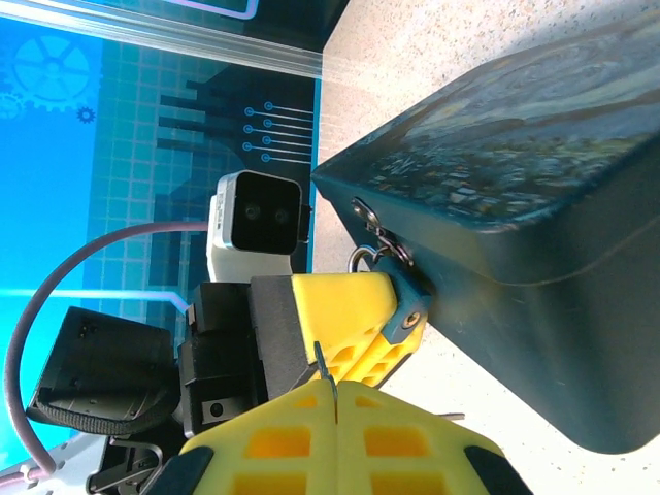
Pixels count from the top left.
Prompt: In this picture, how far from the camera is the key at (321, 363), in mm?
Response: Approximately 140 mm.

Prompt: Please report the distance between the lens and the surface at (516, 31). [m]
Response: I'd estimate 0.280 m.

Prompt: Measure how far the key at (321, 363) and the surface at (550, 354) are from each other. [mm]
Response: Estimated: 72 mm.

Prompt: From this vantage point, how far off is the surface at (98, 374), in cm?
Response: It's roughly 20.9 cm from the lens.

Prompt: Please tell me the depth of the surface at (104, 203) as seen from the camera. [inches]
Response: I'd say 28.9 in.

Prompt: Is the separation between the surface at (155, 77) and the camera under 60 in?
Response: Yep

